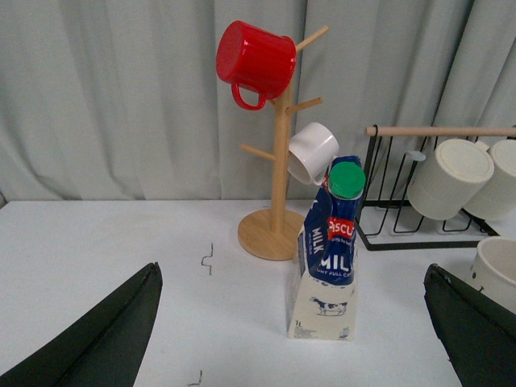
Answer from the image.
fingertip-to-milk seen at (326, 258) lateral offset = right: 5 cm
